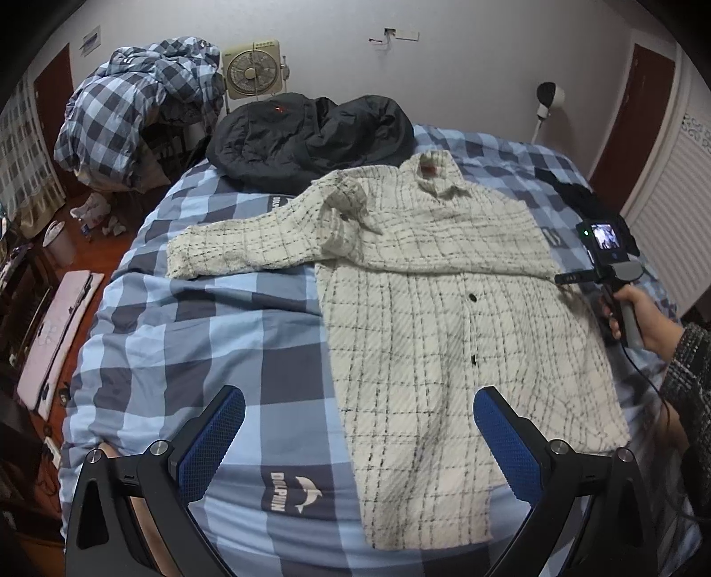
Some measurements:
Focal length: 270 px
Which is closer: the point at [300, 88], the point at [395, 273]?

the point at [395, 273]

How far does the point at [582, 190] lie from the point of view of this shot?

68.1 cm

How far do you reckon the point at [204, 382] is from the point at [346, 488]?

23.1 cm

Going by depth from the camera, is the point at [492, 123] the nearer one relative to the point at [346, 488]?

no

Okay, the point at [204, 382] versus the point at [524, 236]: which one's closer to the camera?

the point at [204, 382]

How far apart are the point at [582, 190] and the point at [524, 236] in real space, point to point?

54.5 cm

